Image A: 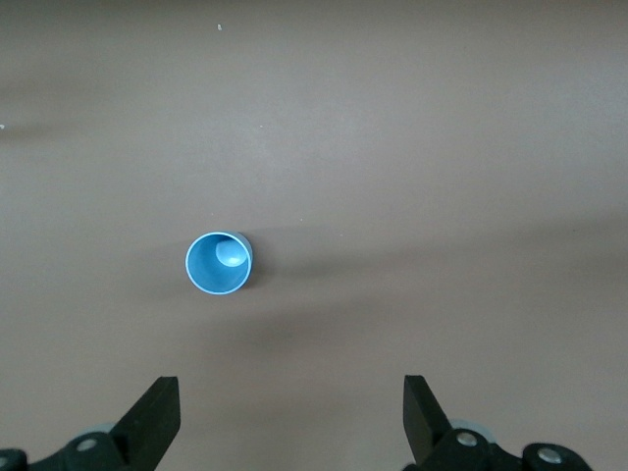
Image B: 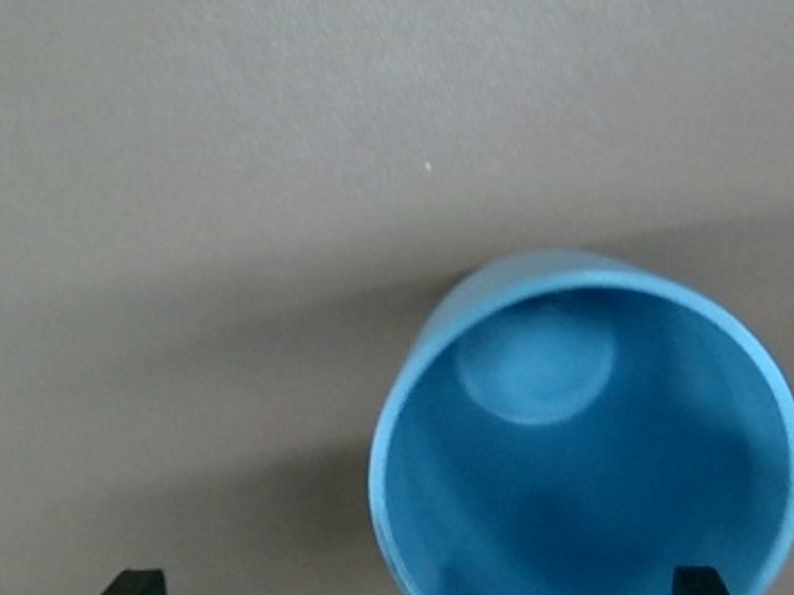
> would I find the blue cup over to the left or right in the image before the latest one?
left
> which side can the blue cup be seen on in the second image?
right
